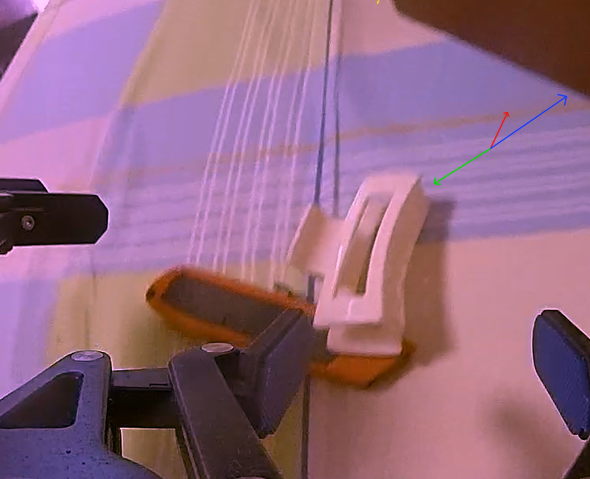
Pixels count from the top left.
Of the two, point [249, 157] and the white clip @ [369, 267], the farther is point [249, 157].
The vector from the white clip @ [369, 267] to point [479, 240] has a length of 0.062 meters.
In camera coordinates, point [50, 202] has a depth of 0.194 meters.
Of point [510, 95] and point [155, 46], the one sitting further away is point [155, 46].
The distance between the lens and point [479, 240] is 0.266 meters.
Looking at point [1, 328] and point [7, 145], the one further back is point [7, 145].
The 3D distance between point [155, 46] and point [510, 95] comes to 0.304 meters.
